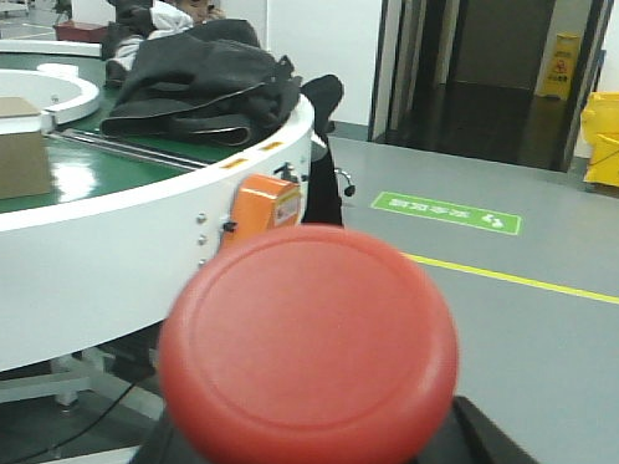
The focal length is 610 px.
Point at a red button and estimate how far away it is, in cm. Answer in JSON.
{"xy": [308, 345], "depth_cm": 7.6}
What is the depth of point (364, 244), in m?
0.09
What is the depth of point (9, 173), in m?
1.03
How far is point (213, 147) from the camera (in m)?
1.38
